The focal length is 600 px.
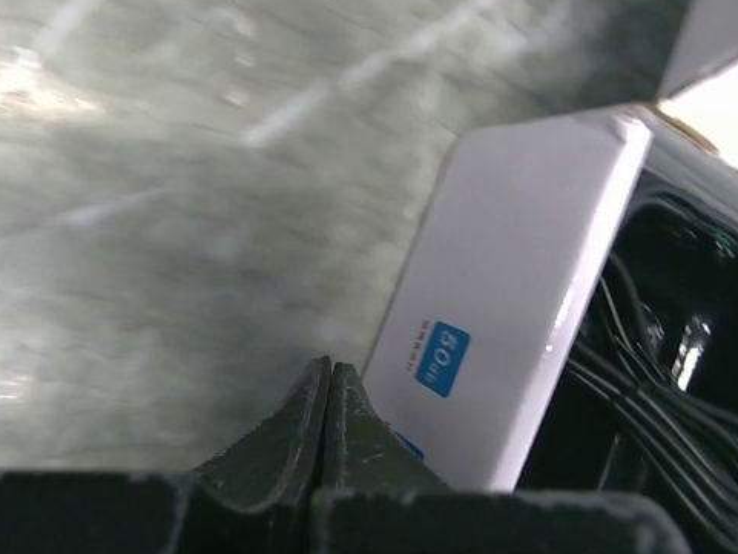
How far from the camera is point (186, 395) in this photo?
14.9 cm

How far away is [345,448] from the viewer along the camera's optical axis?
0.292 feet

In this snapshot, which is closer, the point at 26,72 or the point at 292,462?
the point at 292,462

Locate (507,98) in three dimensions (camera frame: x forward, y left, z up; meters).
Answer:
(0.176, -0.040, 0.051)

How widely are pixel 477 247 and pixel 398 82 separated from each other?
0.052 m

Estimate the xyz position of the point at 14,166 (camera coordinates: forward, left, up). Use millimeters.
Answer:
(126, 75, 23)

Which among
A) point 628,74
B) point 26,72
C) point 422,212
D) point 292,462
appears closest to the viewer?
point 292,462

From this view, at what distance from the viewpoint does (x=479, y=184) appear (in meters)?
0.148

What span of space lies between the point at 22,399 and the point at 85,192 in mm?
49

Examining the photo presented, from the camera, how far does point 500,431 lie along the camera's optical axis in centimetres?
11.5

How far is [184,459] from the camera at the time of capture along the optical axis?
151 millimetres

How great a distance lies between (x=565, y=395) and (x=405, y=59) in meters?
0.099

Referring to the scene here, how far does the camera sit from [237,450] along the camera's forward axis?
89 millimetres

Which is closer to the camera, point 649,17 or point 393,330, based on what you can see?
point 393,330

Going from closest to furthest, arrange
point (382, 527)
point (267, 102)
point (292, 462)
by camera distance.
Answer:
point (382, 527), point (292, 462), point (267, 102)

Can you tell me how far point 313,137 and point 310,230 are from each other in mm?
24

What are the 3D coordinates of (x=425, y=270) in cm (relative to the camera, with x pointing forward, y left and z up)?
(15.8, -1.5, 0.1)

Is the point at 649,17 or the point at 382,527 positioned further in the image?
the point at 649,17

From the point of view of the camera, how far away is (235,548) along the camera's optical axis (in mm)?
44

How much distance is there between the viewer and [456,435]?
0.408ft

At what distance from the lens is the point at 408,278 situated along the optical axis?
0.537 feet

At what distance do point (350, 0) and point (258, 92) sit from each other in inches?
1.32

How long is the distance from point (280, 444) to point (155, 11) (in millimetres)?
100
